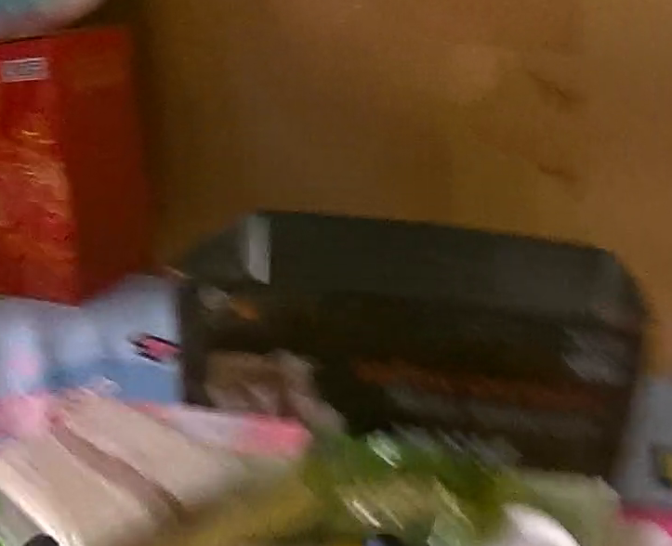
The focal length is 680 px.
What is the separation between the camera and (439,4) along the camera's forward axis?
1.324ft

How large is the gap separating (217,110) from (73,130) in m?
0.11

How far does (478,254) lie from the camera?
1.149 feet

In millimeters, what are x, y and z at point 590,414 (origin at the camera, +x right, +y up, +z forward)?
(97, -49, 246)

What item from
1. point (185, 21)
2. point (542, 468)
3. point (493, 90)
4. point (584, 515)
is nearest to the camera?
point (584, 515)

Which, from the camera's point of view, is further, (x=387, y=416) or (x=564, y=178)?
(x=564, y=178)

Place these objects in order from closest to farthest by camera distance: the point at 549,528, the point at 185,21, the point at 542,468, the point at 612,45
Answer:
the point at 549,528 → the point at 542,468 → the point at 612,45 → the point at 185,21

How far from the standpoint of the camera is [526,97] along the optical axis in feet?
1.33

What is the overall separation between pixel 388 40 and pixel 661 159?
0.18 m

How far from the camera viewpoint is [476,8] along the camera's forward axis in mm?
396

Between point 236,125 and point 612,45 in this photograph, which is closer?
point 612,45

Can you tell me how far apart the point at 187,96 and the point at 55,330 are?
7.84 inches

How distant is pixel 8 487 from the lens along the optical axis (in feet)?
0.63

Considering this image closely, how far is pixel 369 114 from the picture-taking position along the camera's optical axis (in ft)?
1.48

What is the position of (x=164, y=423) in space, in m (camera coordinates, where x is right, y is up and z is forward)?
(-0.064, -0.056, 0.250)

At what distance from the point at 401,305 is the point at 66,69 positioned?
296 mm

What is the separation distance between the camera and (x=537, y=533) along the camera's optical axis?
0.19 meters

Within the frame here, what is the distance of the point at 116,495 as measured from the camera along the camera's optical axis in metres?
0.19

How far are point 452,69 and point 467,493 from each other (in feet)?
0.93

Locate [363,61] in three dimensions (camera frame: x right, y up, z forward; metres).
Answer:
(0.021, 0.138, 0.439)

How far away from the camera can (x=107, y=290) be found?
475mm

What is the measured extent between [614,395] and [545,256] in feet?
0.38

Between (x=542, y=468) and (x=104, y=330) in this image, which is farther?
(x=104, y=330)
